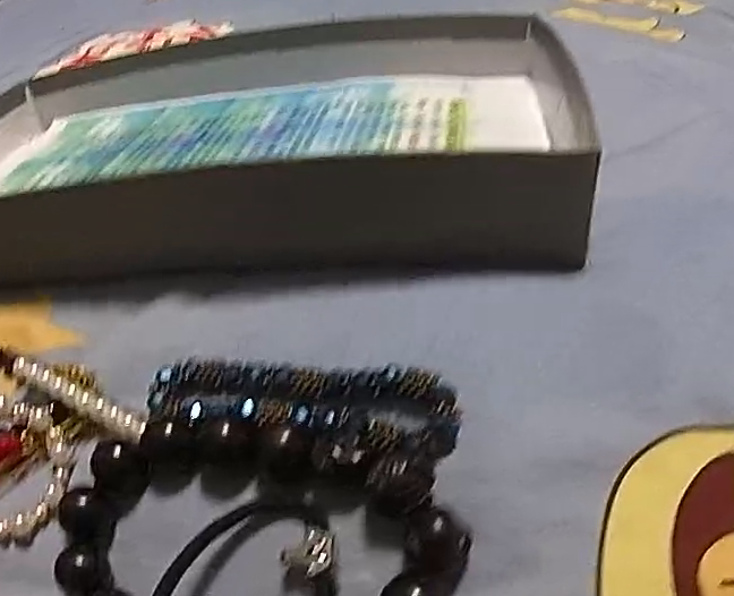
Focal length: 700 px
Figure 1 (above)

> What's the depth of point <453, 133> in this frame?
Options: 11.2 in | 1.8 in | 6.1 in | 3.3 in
11.2 in
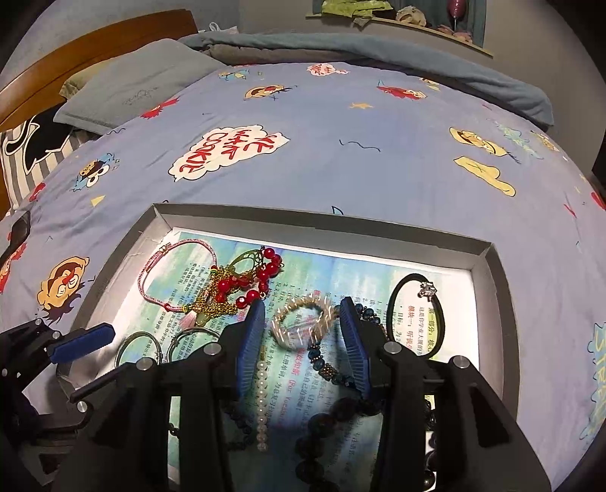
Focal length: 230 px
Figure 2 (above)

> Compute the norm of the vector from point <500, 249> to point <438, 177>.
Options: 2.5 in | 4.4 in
4.4 in
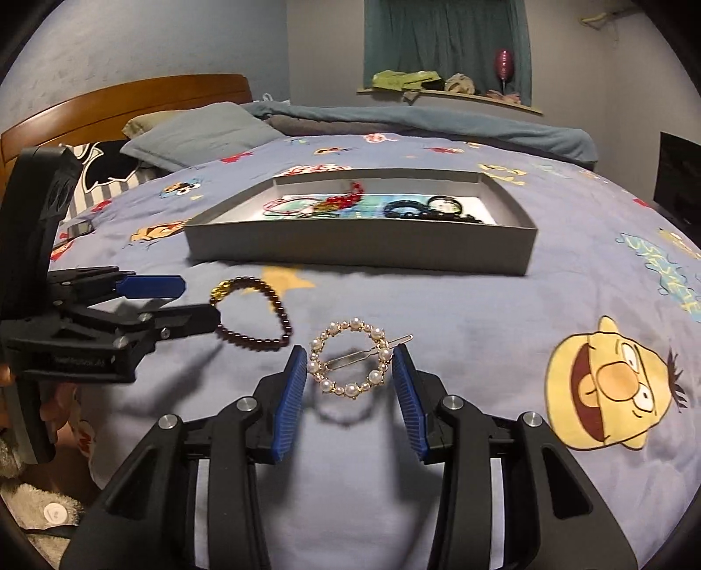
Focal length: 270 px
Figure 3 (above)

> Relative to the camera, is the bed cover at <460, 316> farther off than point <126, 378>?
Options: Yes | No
Yes
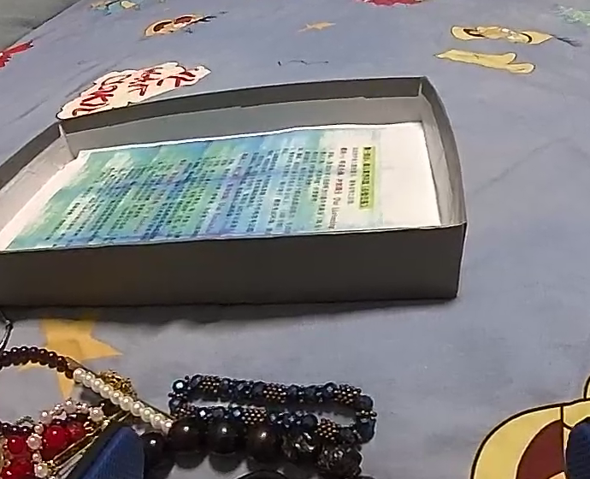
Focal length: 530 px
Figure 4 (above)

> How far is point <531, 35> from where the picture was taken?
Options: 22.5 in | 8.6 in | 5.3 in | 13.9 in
22.5 in
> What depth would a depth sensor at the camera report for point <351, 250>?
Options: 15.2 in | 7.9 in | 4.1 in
7.9 in
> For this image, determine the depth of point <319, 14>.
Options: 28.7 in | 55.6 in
28.7 in
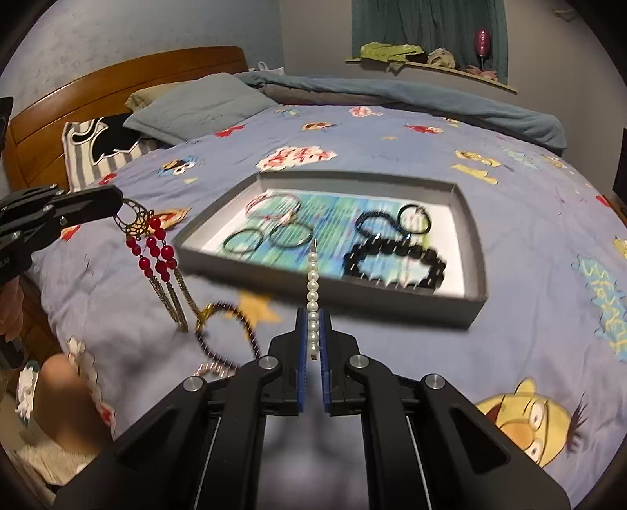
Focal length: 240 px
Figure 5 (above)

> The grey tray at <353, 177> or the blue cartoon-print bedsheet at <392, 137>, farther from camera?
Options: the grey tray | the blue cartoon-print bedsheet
the blue cartoon-print bedsheet
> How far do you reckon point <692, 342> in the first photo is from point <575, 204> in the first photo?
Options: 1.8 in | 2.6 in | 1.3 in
1.8 in
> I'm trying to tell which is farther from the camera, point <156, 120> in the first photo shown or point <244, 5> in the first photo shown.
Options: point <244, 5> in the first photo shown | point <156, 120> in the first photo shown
point <244, 5> in the first photo shown
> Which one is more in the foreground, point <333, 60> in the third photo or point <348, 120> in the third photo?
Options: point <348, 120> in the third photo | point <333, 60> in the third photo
point <348, 120> in the third photo
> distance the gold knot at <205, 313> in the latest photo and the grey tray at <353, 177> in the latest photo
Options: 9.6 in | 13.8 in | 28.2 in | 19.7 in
9.6 in
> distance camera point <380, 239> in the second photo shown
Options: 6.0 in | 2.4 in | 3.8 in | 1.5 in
6.0 in
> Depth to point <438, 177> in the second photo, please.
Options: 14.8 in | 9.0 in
9.0 in
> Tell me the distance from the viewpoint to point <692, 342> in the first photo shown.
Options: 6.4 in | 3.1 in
6.4 in
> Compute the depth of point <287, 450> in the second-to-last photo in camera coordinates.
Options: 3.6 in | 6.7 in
6.7 in
